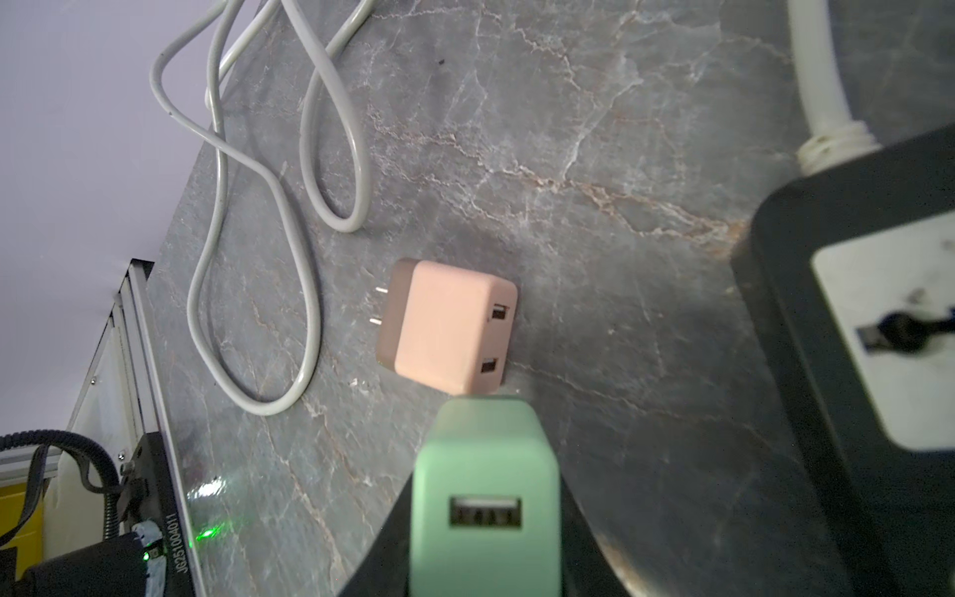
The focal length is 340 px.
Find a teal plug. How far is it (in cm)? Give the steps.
Location: (485, 481)
Endpoints: (412, 497), (559, 497)
Size in pixels = 559 - 412 = 147 px
Actual size ≈ 2.5 cm
Depth = focal length · actual size / size in pixels = 340 · 2.5 / 147 = 5.8 cm
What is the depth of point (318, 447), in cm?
18.2
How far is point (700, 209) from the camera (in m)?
0.102
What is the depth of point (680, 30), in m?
0.112
